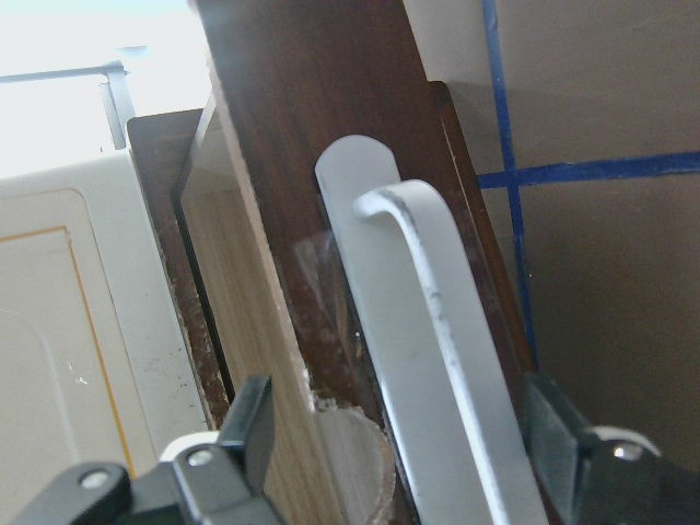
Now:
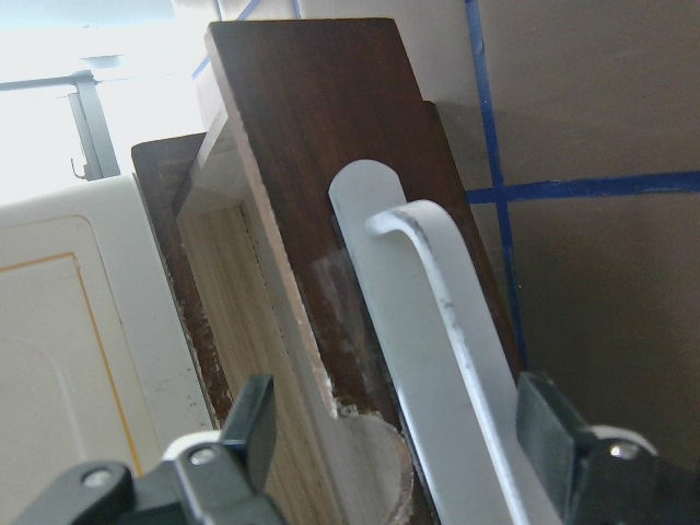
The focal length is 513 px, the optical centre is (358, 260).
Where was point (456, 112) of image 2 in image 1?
[468, 92]
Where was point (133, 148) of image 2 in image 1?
[129, 122]
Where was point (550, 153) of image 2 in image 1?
[564, 133]
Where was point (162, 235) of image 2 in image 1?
[156, 212]
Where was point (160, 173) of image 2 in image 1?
[156, 148]
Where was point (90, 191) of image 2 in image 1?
[85, 167]
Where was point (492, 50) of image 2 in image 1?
[506, 25]
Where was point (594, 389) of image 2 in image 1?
[606, 386]
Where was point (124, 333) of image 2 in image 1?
[114, 309]
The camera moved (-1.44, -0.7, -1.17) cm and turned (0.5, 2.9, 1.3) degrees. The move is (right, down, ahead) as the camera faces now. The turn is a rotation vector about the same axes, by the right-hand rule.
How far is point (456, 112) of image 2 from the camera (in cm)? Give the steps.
Match in image 1: (468, 92)
Lens distortion: small
Without the rotation = (468, 92) rotated by (-0.5, -2.9, -1.3) degrees = (437, 96)
Parallax in x = 437 − 456 = -19 px
Pixels from centre = 437 − 358 = 79 px
Depth = (focal length × move right − pixels from centre × move ahead) ÷ parallax = (513 × (-1.44) − 79 × (-1.17)) ÷ (-19) = (-738.72 − (-92.43)) ÷ (-19) = -646.29 ÷ (-19) = 34.0 cm
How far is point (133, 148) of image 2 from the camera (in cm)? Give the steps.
Match in image 1: (129, 122)
Lens distortion: small
Without the rotation = (129, 122) rotated by (-0.5, -2.9, -1.3) degrees = (95, 129)
Parallax in x = 95 − 133 = -38 px
Pixels from centre = 95 − 358 = -263 px
Depth = (focal length × move right − pixels from centre × move ahead) ÷ parallax = (513 × (-1.44) − (-263) × (-1.17)) ÷ (-38) = (-738.72 − 307.71) ÷ (-38) = -1046.43 ÷ (-38) = 27.5 cm
